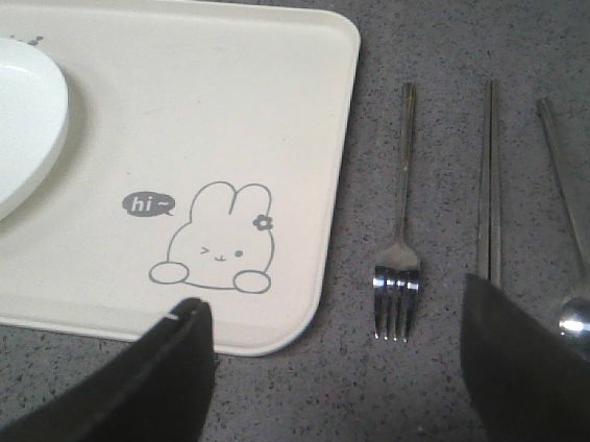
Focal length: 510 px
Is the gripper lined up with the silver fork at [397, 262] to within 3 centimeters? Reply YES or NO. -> NO
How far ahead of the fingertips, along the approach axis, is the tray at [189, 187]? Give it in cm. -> 20
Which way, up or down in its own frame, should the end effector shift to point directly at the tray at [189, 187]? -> down
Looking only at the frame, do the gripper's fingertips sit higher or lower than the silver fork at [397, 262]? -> lower
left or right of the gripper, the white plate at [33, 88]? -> left
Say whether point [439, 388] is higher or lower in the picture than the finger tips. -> lower
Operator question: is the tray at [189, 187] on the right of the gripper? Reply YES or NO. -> NO
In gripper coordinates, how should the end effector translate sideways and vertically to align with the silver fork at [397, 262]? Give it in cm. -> right: 3; down: 6
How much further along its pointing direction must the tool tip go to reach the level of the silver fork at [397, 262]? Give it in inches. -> 6
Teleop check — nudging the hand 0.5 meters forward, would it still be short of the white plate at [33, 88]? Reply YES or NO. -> NO
